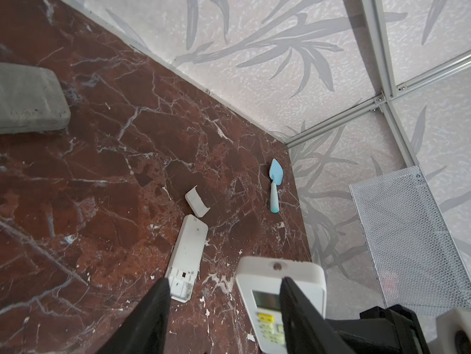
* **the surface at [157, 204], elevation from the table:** 0.000 m
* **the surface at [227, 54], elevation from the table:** 0.095 m
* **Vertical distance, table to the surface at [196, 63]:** 0.027 m
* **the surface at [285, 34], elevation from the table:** 0.220 m
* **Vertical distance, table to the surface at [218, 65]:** 0.058 m
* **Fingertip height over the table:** 0.244 m
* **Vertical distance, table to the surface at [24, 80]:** 0.035 m
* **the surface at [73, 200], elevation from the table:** 0.000 m
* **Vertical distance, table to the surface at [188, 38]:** 0.061 m
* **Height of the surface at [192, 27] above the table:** 0.086 m
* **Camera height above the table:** 0.319 m
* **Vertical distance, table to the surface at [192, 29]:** 0.083 m
